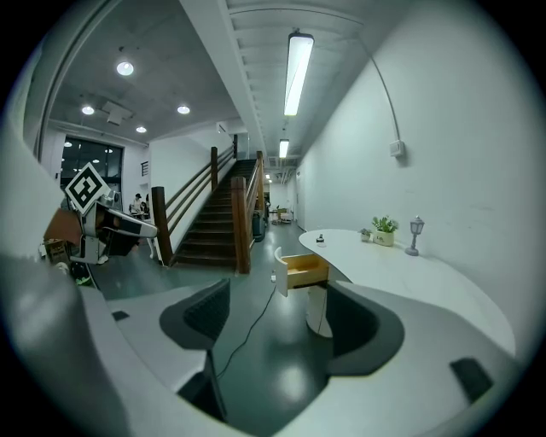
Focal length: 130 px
How far is the drawer @ (303,271) from me, looking through this camera?
69 centimetres
Which is nearer to the camera, would you say: point (193,230) or the makeup @ (320,241)?
the makeup @ (320,241)
How far off is point (197,176) from whoever took this picture?
280 centimetres
Report the depth value at point (168,228).
189 centimetres
